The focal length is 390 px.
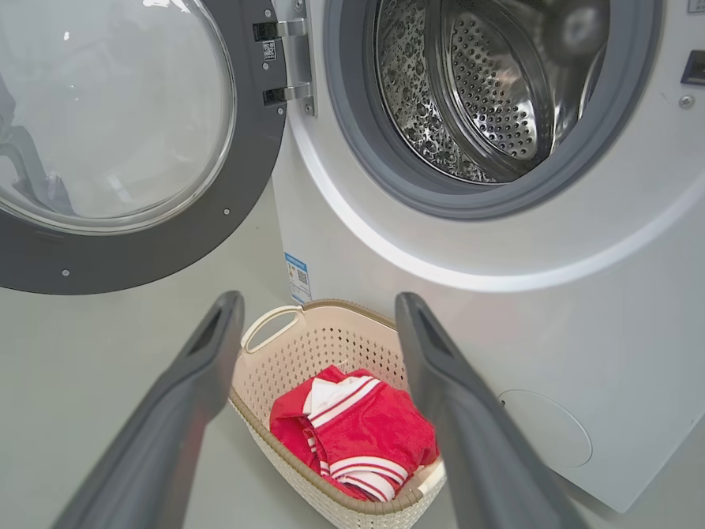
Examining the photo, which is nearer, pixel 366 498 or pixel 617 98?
pixel 617 98

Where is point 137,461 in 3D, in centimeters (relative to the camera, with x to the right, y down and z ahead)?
(-3.7, 3.4, 6.0)

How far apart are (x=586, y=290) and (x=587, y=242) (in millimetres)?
41

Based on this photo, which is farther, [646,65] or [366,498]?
[366,498]

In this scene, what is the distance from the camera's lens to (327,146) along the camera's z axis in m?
0.504

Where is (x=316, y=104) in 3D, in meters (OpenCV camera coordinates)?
(-0.045, -0.193, 0.486)

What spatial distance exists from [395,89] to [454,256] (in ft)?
0.703

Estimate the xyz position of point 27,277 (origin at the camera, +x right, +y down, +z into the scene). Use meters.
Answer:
(-0.263, 0.009, 0.282)

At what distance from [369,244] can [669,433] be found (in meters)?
0.347

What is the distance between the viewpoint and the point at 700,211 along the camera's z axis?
0.944 ft

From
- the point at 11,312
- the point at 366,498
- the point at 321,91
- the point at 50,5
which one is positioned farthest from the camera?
the point at 11,312

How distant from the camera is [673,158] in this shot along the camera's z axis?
29.9 cm

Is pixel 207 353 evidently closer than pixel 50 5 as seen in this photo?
Yes

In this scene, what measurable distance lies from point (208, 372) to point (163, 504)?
0.029 meters

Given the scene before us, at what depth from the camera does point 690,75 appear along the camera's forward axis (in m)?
0.278

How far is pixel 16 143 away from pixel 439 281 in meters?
0.412

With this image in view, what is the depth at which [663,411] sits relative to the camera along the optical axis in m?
0.358

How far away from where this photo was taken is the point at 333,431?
43.1cm

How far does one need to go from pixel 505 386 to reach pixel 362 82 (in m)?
0.393

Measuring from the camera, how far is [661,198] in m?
0.310

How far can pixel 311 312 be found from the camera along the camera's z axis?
56.4 cm

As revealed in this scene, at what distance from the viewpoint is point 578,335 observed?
15.05 inches

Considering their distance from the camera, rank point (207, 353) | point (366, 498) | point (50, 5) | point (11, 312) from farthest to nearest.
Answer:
point (11, 312), point (366, 498), point (50, 5), point (207, 353)
